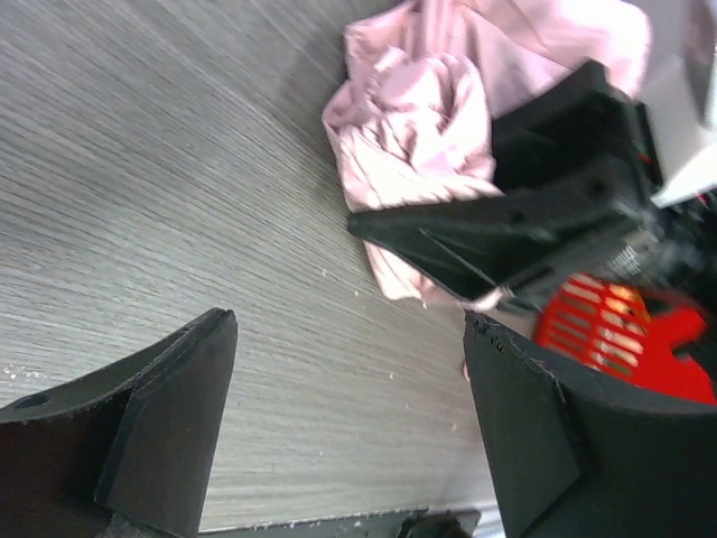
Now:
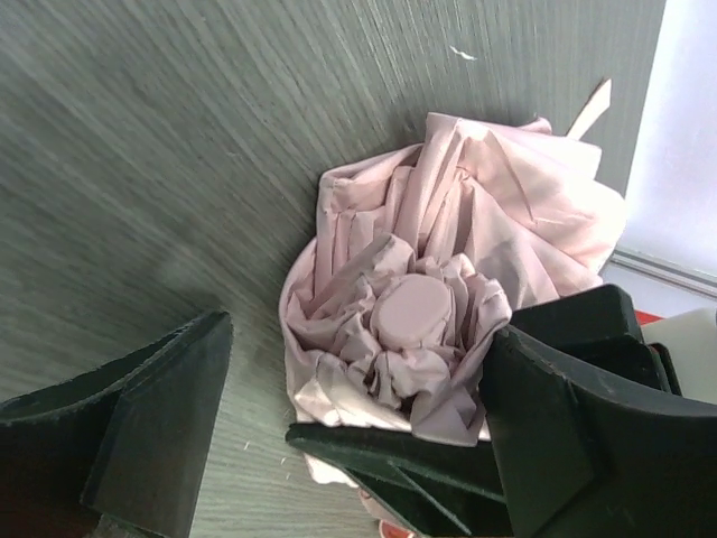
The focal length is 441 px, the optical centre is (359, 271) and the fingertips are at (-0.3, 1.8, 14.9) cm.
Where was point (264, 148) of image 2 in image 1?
[283, 17]
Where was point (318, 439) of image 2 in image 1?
[367, 220]
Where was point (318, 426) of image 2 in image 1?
[367, 212]
